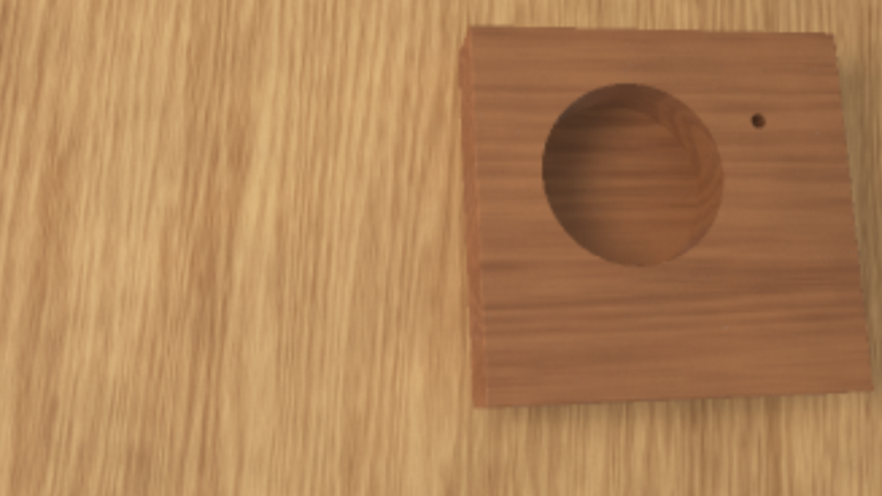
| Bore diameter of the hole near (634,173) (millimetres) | 52 mm |
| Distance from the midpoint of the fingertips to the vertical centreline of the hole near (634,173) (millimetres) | 112 mm |
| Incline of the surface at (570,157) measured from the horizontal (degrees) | 0 degrees |
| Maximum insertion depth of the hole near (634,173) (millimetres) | 19 mm |
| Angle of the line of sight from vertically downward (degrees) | 13 degrees |
